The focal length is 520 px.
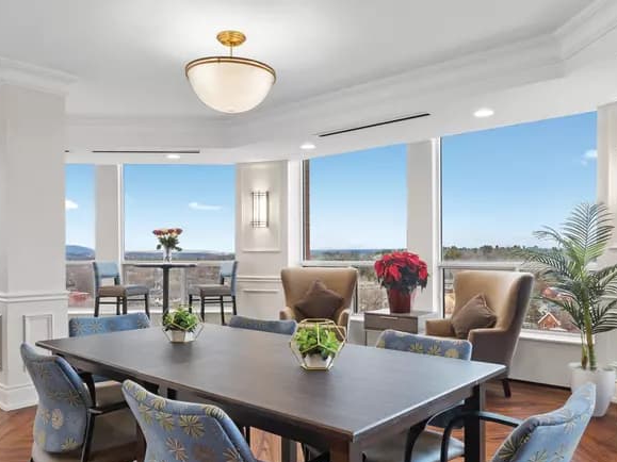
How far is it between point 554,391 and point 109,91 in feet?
15.7

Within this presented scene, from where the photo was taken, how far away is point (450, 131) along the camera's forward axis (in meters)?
5.10

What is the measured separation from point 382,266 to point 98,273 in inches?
140

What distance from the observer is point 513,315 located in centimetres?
407

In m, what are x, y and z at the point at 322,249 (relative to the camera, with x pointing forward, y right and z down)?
(6.68, 0.18, 0.25)

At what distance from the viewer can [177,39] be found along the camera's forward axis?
3595 mm

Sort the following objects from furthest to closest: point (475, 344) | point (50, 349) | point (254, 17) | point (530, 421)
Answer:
point (475, 344) → point (254, 17) → point (50, 349) → point (530, 421)

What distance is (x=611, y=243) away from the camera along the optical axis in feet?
13.6

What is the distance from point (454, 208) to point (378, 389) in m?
4.22

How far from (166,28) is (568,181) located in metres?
3.70

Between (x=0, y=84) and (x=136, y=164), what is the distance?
296 cm

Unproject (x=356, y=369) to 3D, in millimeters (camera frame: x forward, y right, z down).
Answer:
(1909, 180, 523)

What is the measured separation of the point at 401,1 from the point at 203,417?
2.71 meters

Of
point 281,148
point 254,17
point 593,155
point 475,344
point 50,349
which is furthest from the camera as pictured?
point 281,148

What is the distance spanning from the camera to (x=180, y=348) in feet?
7.58

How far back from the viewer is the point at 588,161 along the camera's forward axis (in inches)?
183

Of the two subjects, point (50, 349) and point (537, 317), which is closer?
point (50, 349)

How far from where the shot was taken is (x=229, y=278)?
21.7ft

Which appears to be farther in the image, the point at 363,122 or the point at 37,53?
the point at 363,122

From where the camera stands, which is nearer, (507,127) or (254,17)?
(254,17)

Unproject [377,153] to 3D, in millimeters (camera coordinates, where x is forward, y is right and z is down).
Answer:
(6308, 842, -929)

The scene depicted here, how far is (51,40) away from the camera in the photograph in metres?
3.61

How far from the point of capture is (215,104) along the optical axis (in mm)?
3045
